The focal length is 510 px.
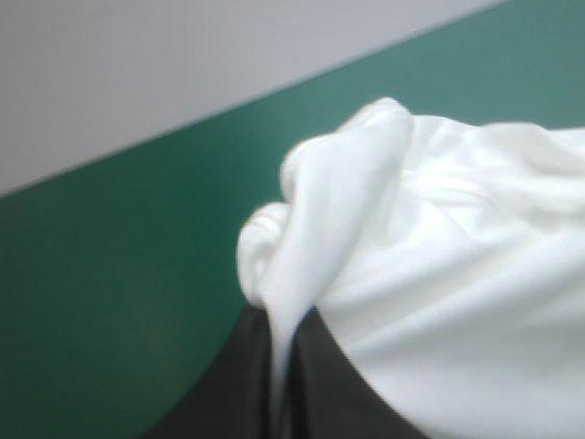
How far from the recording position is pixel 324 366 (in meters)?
0.089

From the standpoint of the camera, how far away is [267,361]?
3.78 inches

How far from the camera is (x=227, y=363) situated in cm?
9.1

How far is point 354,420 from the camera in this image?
0.073m

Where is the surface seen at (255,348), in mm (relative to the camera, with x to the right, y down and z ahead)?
(-7, 24, 94)

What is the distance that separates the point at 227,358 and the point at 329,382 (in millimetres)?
20

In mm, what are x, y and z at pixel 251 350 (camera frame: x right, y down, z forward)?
(-7, 24, 94)

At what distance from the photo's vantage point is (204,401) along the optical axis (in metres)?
0.079

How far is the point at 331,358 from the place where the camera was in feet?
0.302

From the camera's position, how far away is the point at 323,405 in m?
0.077

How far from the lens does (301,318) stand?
10.8 cm

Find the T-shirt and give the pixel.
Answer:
(470, 326)
